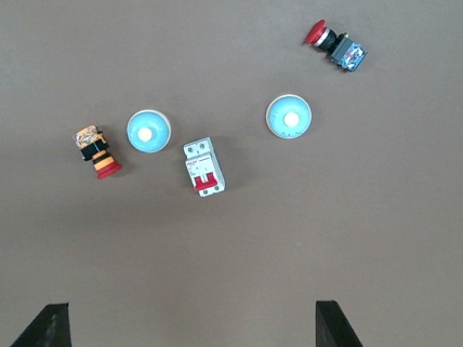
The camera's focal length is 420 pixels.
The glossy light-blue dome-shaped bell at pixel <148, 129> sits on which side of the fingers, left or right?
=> I'm going with left.
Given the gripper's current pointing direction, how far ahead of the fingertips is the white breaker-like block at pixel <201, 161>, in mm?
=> 408mm forward.
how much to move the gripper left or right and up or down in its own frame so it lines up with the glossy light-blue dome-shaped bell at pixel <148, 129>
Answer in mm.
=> Go 84mm left and 50mm up.
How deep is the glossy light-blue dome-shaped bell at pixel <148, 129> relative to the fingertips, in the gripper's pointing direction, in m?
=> That'd be 0.43m.
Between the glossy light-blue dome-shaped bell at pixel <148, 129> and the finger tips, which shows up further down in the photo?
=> The finger tips are further down in the photo.
